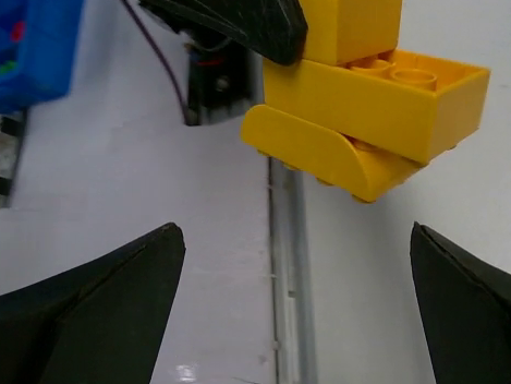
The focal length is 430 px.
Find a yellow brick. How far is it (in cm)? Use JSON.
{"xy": [352, 15], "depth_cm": 11.8}
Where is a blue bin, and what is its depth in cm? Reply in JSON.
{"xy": [29, 26], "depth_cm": 66.6}
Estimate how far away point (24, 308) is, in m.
0.076
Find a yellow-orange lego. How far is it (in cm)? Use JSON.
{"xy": [360, 115], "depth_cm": 12.0}
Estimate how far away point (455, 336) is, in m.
0.104
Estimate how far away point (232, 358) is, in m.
0.416
